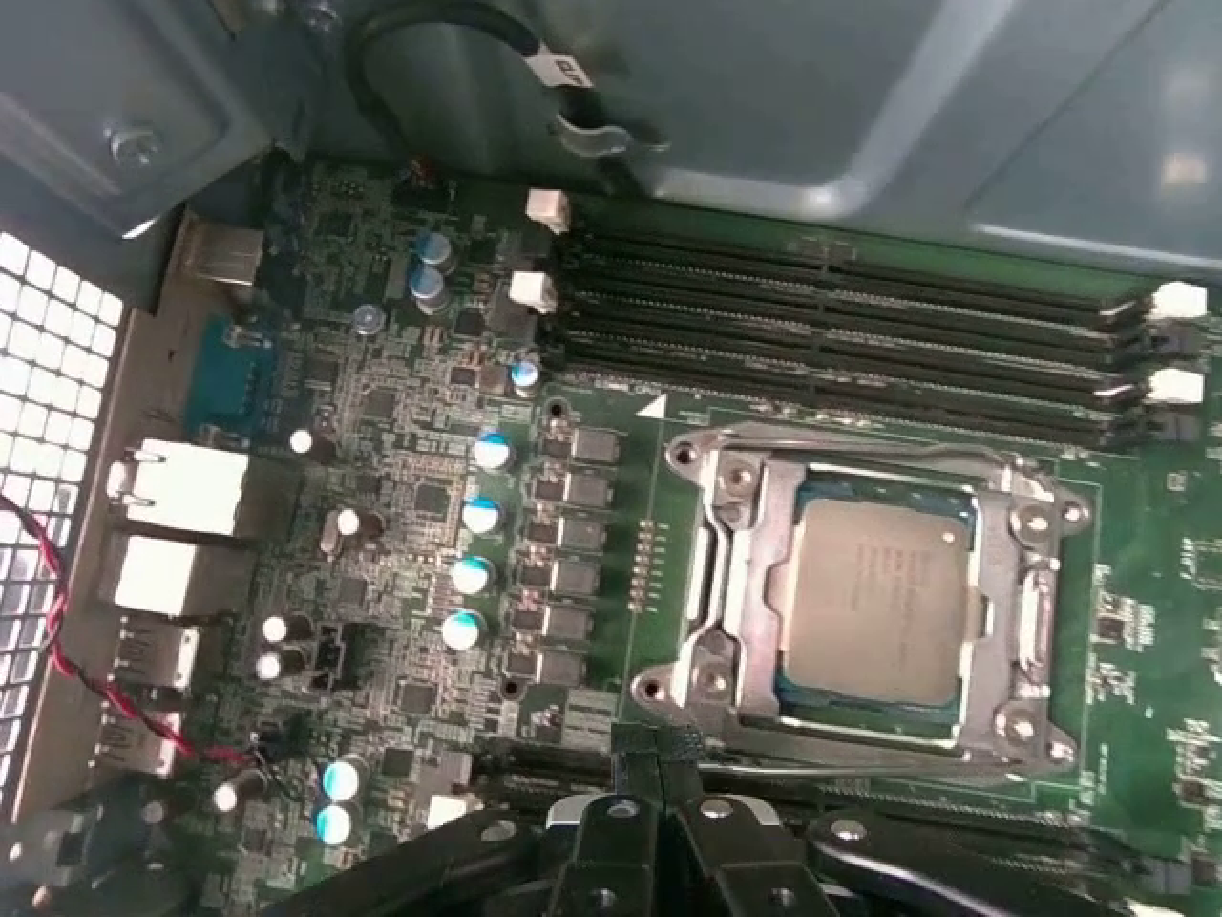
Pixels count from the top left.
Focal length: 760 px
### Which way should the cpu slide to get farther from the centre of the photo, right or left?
right

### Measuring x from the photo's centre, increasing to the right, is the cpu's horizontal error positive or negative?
positive

